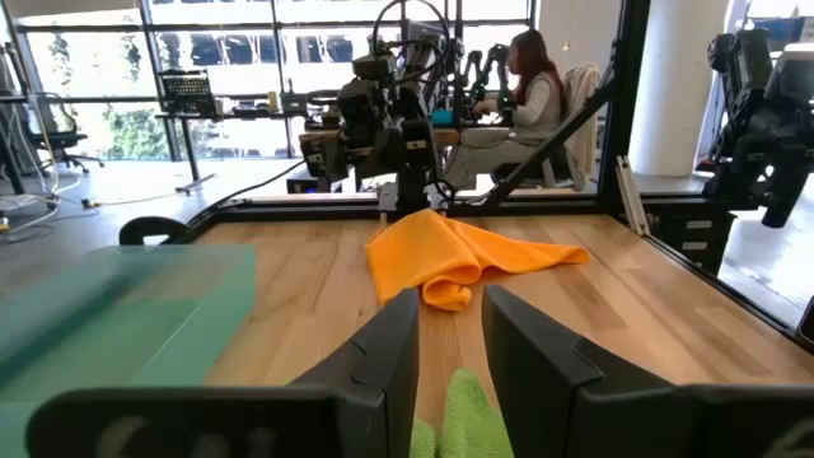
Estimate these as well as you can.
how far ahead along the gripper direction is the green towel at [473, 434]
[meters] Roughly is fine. The green towel at [473, 434]: 0.13 meters.
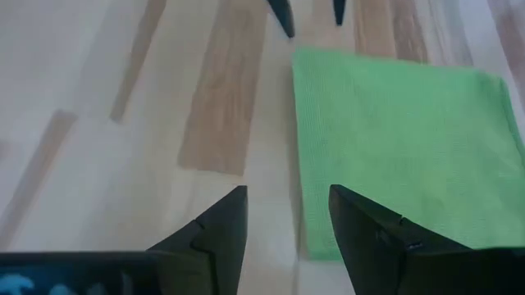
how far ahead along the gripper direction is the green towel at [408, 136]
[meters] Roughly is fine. The green towel at [408, 136]: 0.13 meters.
